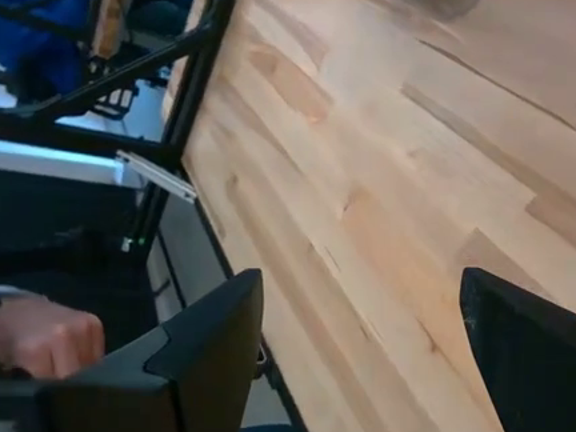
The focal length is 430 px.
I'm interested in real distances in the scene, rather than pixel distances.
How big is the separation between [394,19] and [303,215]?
216 millimetres

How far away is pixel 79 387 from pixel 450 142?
0.33 m

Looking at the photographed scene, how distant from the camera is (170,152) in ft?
2.58

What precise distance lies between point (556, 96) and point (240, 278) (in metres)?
0.26

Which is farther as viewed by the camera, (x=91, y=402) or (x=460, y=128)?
(x=460, y=128)

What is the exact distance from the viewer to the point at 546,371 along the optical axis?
0.224 ft

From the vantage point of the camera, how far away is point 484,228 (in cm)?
29.5

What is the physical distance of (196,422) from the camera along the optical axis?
6.7 centimetres

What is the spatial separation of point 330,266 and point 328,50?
23.2 centimetres

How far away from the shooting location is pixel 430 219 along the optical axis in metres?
0.34

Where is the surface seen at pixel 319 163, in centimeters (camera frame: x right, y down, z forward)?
(3.5, -5.6, 46.4)

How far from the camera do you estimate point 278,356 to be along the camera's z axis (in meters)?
0.50

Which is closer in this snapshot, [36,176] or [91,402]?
[91,402]

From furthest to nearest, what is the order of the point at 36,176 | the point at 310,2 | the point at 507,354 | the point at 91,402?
the point at 36,176 > the point at 310,2 > the point at 507,354 > the point at 91,402

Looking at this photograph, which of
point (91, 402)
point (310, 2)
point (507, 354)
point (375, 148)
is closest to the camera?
point (91, 402)

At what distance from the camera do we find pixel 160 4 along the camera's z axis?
1.75 meters

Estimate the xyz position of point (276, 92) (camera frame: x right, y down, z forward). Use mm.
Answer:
(-13, -155, 550)

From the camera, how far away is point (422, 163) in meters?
0.35

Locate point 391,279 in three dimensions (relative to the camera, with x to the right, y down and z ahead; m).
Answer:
(0.089, 0.054, 0.364)

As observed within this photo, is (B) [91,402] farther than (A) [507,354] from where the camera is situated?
No

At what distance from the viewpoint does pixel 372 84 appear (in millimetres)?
404

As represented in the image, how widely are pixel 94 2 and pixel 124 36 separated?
186 mm

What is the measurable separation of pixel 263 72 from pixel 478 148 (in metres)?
0.36
